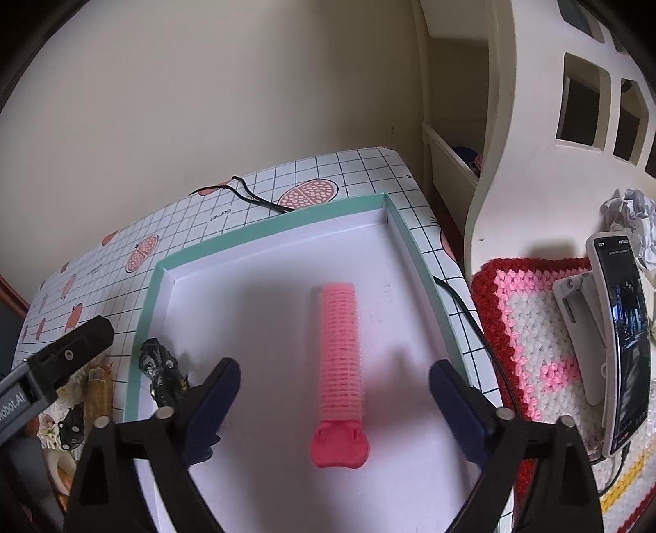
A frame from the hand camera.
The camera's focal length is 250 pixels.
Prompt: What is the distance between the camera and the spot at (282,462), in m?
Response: Around 0.12 m.

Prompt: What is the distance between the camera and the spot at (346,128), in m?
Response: Around 0.35 m.

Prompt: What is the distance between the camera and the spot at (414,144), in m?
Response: Around 0.37 m.

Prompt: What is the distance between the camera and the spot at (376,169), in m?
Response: Around 0.28 m.

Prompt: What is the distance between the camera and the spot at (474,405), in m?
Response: Around 0.07 m.

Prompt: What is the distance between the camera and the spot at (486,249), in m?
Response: Around 0.17 m.

